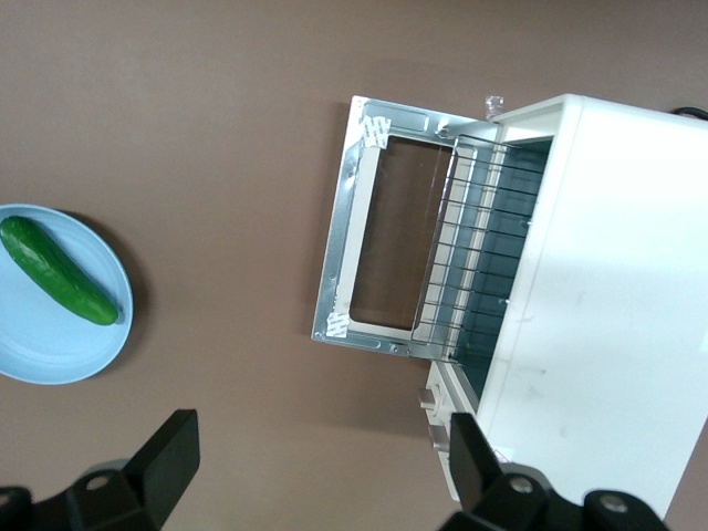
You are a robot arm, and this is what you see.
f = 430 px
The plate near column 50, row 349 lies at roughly 537 millimetres from the camera.
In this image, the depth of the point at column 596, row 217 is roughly 322 millimetres.
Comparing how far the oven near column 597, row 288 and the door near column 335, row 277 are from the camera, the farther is the door.
